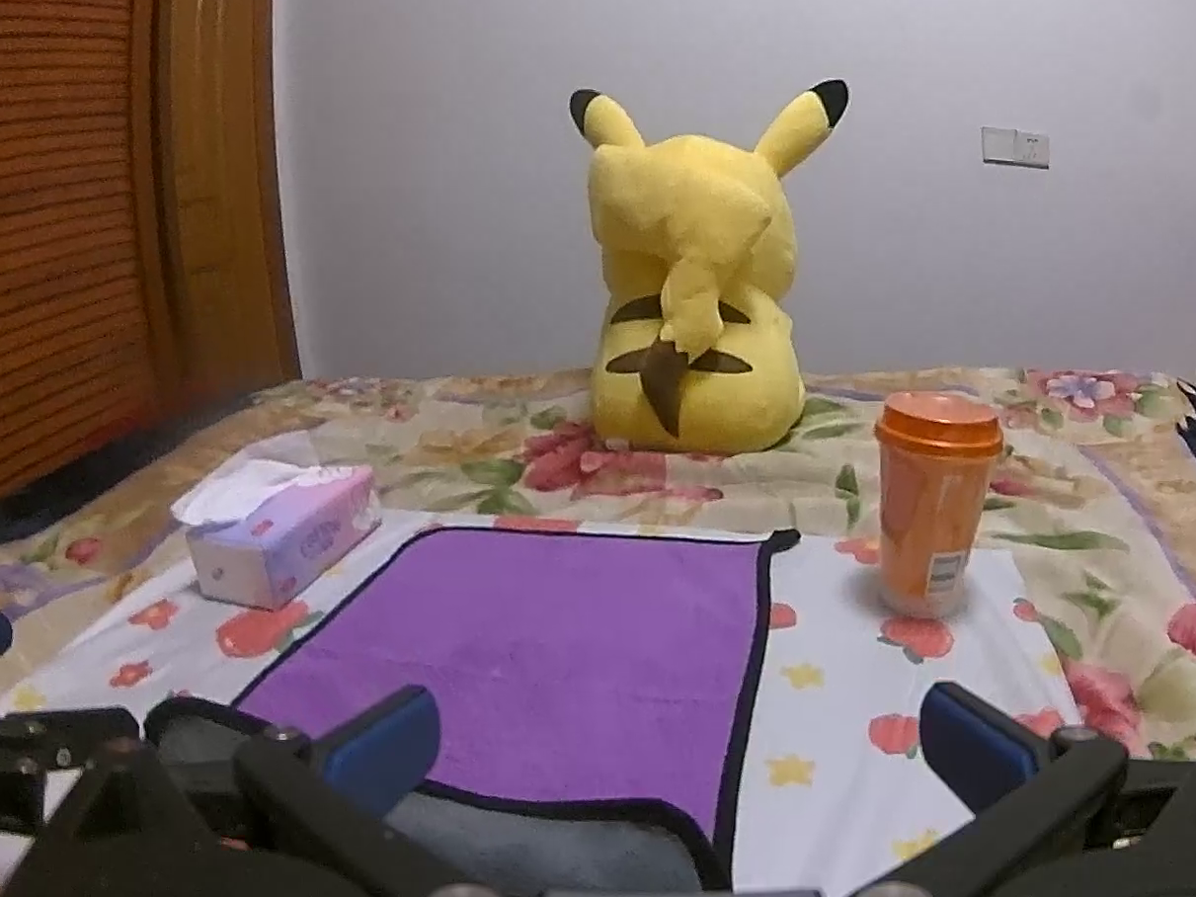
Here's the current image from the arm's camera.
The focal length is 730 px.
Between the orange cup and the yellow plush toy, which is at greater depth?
The yellow plush toy.

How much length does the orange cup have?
~14.2 cm.

